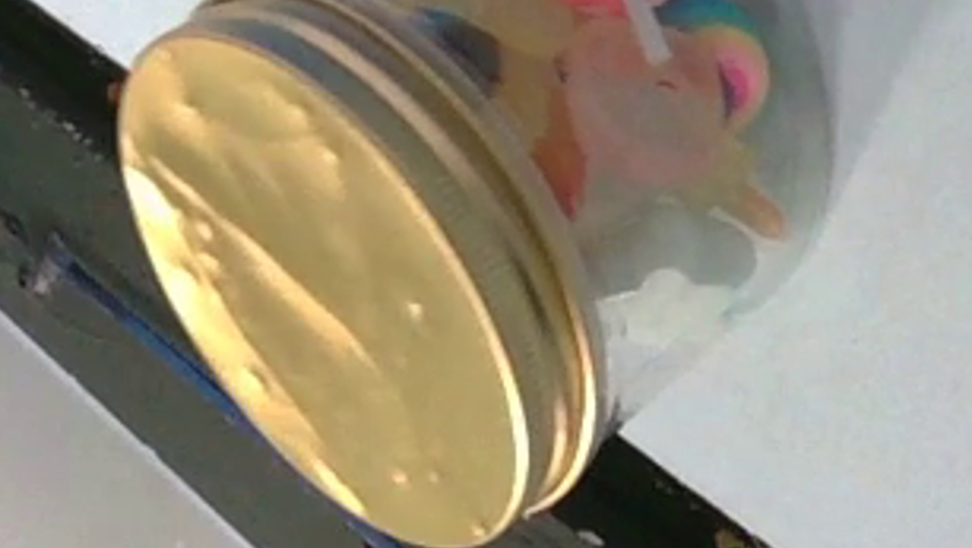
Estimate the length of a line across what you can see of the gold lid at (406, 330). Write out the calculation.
Actual size ~ 7.5 cm
Opposite edges: (197, 16), (527, 511)
Size in pixels = sqrt((527 - 197)**2 + (511 - 16)**2) = 595 px
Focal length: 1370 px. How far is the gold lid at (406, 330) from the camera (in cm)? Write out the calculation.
Distance = focal length * actual size / size in pixels = 1370 * 7.5 / 595 = 17.3 cm
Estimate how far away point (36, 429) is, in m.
0.545
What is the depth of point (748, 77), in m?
0.183
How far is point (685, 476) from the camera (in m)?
0.254
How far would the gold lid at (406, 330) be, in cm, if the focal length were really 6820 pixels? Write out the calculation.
Distance = focal length * actual size / size in pixels = 6820 * 7.5 / 595 = 86.0 cm
